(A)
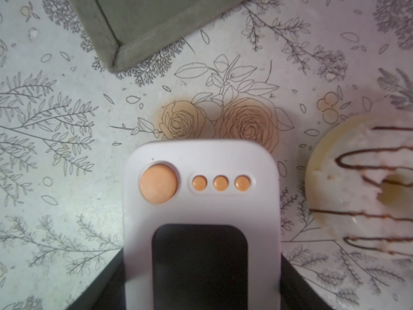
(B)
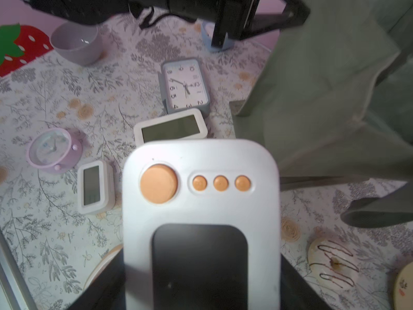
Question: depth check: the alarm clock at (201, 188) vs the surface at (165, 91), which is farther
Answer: The surface at (165, 91)

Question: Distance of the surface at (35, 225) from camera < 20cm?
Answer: No

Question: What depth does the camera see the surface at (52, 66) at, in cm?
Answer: 45.3cm

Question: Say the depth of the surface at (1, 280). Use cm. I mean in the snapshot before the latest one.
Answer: 11.3cm

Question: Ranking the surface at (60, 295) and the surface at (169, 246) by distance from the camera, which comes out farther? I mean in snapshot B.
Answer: The surface at (60, 295)

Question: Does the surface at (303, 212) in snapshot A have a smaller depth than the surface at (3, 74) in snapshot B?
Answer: Yes

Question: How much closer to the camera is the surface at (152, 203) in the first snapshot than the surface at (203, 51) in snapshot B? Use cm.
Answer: 43.3cm

